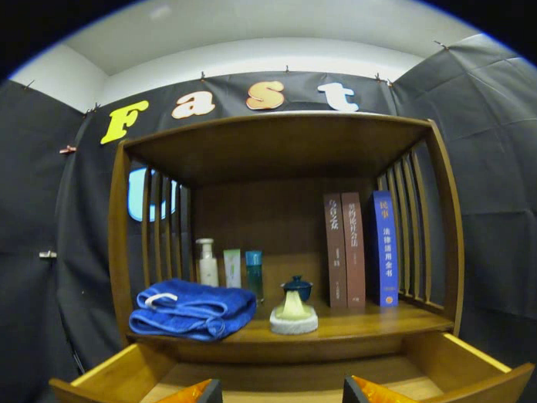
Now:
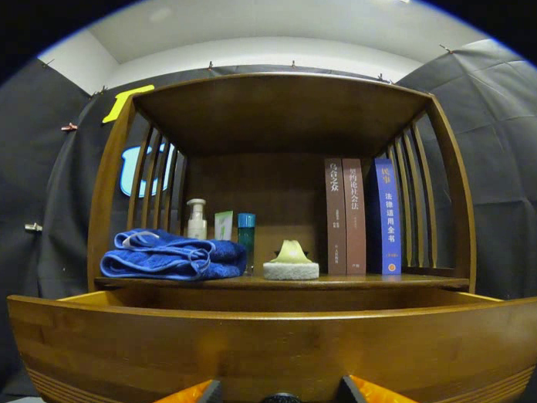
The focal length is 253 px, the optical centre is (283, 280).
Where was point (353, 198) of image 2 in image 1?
[353, 234]
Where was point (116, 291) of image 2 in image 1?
[147, 342]
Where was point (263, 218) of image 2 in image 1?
[269, 248]
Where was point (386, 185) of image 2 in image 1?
[384, 220]
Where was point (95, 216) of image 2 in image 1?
[115, 281]
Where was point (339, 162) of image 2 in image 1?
[338, 198]
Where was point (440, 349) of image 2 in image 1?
out of view
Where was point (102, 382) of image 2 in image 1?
out of view
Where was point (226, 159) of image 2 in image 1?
[229, 190]
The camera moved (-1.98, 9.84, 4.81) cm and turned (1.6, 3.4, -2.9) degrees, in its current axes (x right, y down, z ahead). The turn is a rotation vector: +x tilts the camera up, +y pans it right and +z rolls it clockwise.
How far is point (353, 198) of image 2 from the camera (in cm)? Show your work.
Same point in image 1: (353, 234)
Lens distortion: too large to triangulate
Depth by eye ≈ 45.9 cm
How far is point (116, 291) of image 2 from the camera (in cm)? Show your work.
Same point in image 1: (147, 342)
Lens distortion: too large to triangulate
Depth by eye ≈ 28.9 cm
